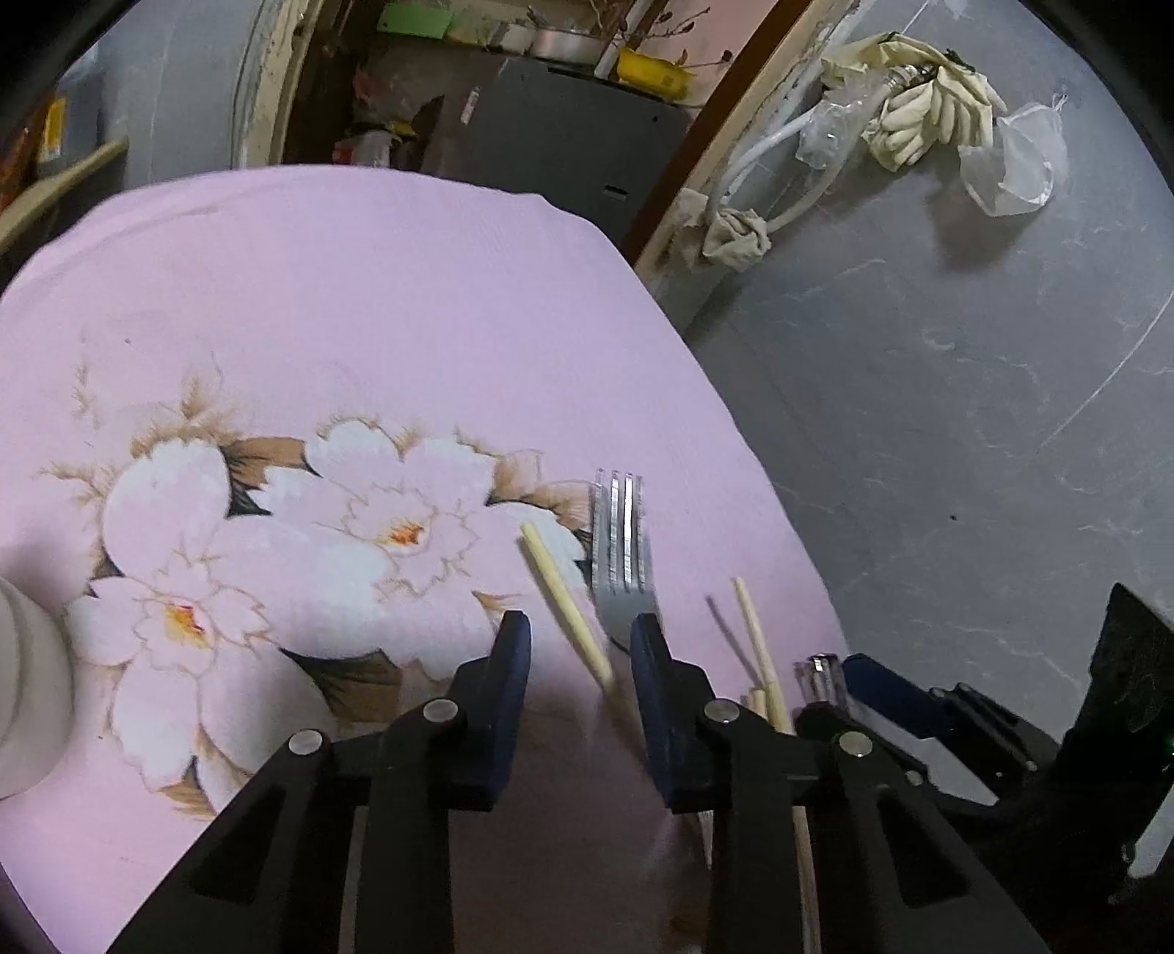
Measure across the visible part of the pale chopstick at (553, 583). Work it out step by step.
Physical size: about 6.1 cm
Opposite edges: (522, 525), (613, 693)
Apparent size = sqrt((613 - 522)^2 + (693 - 525)^2) = 191 px
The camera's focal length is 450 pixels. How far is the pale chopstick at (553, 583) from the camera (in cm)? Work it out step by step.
Distance = focal length * physical size / apparent size = 450 * 6.1 / 191 = 14.4 cm
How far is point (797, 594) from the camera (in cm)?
18.9
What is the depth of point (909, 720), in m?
0.137
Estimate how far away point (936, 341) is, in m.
0.430
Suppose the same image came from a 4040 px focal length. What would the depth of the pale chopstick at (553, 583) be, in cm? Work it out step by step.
Distance = focal length * physical size / apparent size = 4040 * 6.1 / 191 = 129.0 cm
